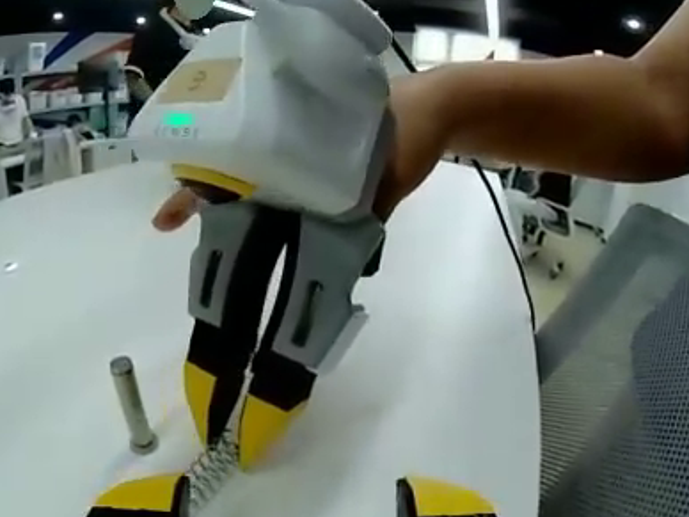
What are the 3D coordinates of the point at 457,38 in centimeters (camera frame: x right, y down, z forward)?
(154.1, -292.8, 419.7)

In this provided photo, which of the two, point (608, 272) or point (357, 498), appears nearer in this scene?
point (357, 498)

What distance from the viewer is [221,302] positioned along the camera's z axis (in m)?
0.158

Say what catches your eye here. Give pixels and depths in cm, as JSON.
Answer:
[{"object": "pin", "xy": [128, 404], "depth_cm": 14.7}, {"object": "spring", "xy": [206, 475], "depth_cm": 15.0}]

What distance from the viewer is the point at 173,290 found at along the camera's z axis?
12.88 inches

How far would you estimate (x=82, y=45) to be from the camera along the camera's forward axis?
3.257 meters

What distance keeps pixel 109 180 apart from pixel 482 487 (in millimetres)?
1033

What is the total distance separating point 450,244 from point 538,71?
0.370 metres

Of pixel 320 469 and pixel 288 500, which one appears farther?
pixel 320 469

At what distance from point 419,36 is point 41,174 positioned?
4.601 m

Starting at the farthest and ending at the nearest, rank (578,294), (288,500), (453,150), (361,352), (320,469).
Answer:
(578,294) → (361,352) → (453,150) → (320,469) → (288,500)

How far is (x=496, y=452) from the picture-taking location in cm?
18.9

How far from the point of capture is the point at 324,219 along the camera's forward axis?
0.467 ft

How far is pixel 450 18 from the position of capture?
4039 mm

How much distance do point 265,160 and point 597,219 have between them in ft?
18.574

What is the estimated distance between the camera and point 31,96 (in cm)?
290.9

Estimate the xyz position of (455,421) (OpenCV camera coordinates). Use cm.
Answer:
(7.2, 10.0, 21.2)

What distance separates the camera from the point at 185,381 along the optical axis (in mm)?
162
